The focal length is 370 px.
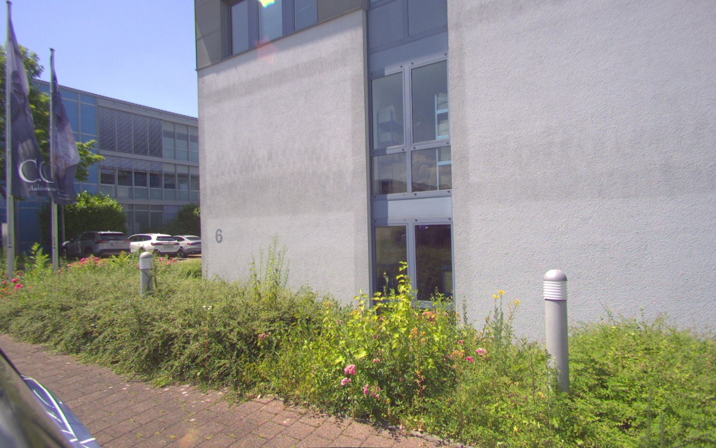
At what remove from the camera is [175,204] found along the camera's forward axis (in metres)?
32.8

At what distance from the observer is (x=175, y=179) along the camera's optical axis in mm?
37930

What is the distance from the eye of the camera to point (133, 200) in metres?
30.2

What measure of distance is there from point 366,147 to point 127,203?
2828 centimetres

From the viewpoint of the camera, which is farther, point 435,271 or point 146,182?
point 146,182

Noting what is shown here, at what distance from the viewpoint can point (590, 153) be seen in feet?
19.7

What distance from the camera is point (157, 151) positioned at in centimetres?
3234

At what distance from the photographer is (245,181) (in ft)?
33.2

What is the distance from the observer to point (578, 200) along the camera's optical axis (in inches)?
240

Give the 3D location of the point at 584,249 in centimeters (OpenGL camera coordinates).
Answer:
(377, -43, -604)

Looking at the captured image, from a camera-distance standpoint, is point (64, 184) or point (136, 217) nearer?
point (64, 184)

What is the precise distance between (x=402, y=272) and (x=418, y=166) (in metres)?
2.99

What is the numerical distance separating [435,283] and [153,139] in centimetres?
2996

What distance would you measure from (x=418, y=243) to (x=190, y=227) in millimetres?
26692

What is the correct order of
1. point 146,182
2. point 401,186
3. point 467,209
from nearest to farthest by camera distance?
point 467,209 < point 401,186 < point 146,182

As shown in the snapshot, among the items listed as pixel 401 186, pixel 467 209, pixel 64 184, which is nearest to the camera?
pixel 467 209

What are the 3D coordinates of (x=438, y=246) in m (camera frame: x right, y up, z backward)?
(2.55, -0.69, -11.04)

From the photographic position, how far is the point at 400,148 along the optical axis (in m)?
7.88

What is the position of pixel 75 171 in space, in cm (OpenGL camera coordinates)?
(-756, 135, -1014)

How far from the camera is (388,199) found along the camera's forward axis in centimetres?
807

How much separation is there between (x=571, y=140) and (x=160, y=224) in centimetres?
3276

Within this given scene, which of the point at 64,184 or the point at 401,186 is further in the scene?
the point at 64,184

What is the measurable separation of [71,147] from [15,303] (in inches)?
233
